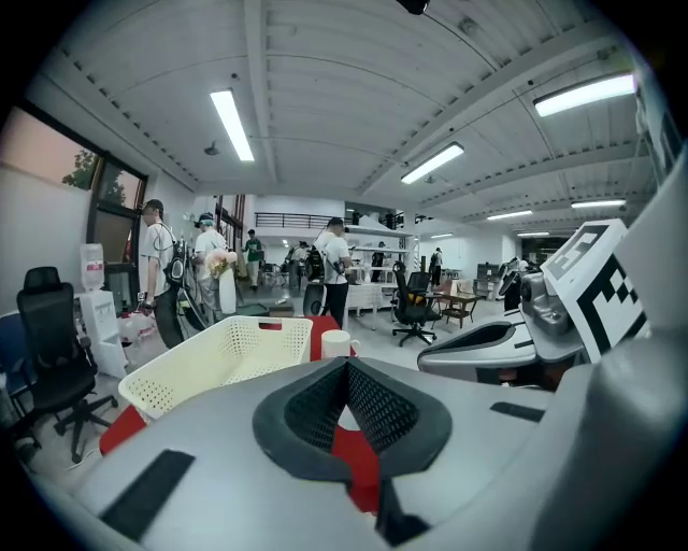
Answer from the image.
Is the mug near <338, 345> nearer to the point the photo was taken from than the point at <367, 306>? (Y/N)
Y
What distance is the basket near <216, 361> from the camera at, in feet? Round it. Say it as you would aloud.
one foot
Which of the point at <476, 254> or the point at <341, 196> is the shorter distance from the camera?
the point at <341, 196>
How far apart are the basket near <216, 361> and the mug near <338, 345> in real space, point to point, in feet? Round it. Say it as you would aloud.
one foot
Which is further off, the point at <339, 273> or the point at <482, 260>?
the point at <482, 260>
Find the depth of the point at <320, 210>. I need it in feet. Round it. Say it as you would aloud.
seventeen feet
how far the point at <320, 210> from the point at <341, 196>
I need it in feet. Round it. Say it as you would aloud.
six feet
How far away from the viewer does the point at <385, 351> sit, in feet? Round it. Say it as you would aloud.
six feet
